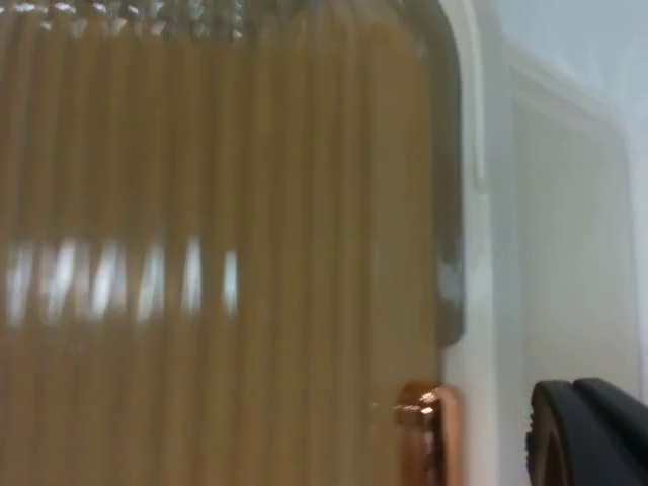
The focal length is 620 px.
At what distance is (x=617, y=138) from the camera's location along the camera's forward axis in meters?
0.260

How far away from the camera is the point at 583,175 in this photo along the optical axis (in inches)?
9.07

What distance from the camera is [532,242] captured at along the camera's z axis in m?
0.194

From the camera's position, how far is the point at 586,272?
22.1 cm

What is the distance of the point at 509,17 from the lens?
1.001 ft

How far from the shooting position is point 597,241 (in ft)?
0.764

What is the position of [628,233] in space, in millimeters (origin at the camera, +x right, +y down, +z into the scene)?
(121, -8, 252)

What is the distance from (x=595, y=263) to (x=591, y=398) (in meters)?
0.134

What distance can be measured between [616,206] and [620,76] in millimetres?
56

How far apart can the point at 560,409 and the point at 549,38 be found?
0.231 metres

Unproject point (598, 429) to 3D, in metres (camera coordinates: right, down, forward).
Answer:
(0.041, 0.027, 0.095)

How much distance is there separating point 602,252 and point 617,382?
4.8 cm

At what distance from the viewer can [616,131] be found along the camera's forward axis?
26.1 cm

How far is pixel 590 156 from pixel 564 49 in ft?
0.227

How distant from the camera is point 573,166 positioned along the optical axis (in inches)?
8.87

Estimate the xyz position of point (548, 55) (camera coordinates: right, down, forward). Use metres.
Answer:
(0.101, -0.091, 0.287)

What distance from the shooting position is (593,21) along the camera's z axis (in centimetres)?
27.2

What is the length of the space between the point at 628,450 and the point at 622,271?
6.85 inches
